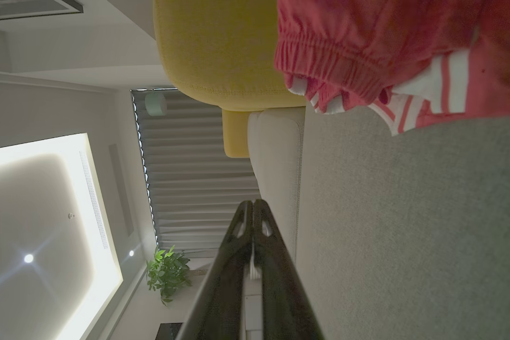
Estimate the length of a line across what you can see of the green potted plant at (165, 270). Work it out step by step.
True size ~ 66.6 cm
Edge pixels: (153, 255), (179, 287)
Apparent size = sqrt((179 - 153)**2 + (287 - 255)**2) = 41 px
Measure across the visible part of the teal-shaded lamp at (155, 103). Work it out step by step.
True size ~ 31.7 cm
Edge pixels: (155, 91), (155, 115)
Apparent size = 115 - 91 = 24 px
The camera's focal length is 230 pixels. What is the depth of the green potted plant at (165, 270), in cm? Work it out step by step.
Depth = focal length * true size / apparent size = 230 * 66.6 / 41 = 373.6 cm
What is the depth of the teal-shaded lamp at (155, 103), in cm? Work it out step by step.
Depth = focal length * true size / apparent size = 230 * 31.7 / 24 = 303.8 cm
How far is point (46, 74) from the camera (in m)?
1.790
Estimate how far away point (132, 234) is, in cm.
407.9
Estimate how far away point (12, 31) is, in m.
1.541
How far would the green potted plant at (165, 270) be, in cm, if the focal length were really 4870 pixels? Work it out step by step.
Depth = focal length * true size / apparent size = 4870 * 66.6 / 41 = 7910.8 cm
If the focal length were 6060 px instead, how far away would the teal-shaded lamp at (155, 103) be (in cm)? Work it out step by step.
Depth = focal length * true size / apparent size = 6060 * 31.7 / 24 = 8004.2 cm
